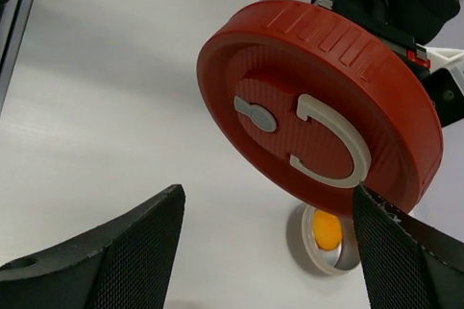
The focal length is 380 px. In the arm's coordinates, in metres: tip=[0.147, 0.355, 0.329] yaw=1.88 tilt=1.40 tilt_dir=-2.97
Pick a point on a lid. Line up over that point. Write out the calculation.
Lid: pixel (309, 96)
Spot straight below the gripper: (72, 277)
Gap right in the image ~ 0.003 m
Gap up in the image ~ 0.033 m
Image right, in the arm's axes = (cos(yaw), sin(yaw)) = (cos(1.88), sin(1.88)) = (-0.304, 0.953)
Image up, in the arm's axes = (-sin(yaw), cos(yaw)) = (-0.953, -0.304)
Move = gap right * image right + gap up * image up = 0.003 * (-0.304, 0.953) + 0.033 * (-0.953, -0.304) = (-0.032, -0.007) m
Goal = tip + move = (0.147, 0.355) + (-0.032, -0.007) = (0.115, 0.348) m
Length of the move = sqrt((-0.032)**2 + (-0.007)**2) = 0.033 m
Already lined up (within 0.02 m)? 0.033 >= 0.02, so no
